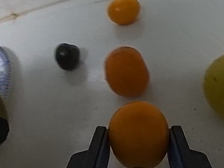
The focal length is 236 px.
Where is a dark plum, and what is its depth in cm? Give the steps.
Position in the image: (66, 56)
Edge pixels: (67, 43), (67, 70)
Size in the image = 70 - 43 = 27 px
Actual size ≈ 2.7 cm
Distance from the camera = focal length * actual size / size in the image = 236 * 2.7 / 27 = 23.6 cm
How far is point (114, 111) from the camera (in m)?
0.191
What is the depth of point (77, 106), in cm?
20.0
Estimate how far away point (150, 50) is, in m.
0.234
